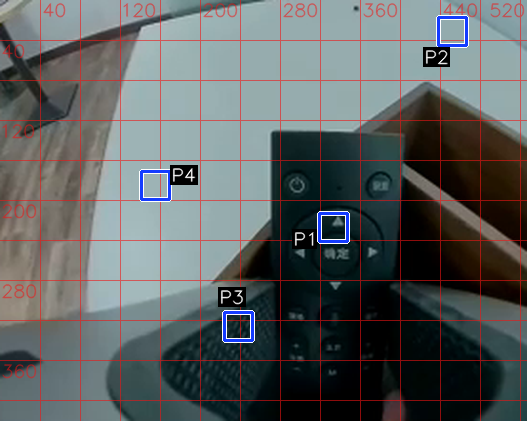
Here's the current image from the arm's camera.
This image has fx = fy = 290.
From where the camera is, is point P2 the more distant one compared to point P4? Yes
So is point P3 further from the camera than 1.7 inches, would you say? Yes
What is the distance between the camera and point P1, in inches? Around 4.0 inches.
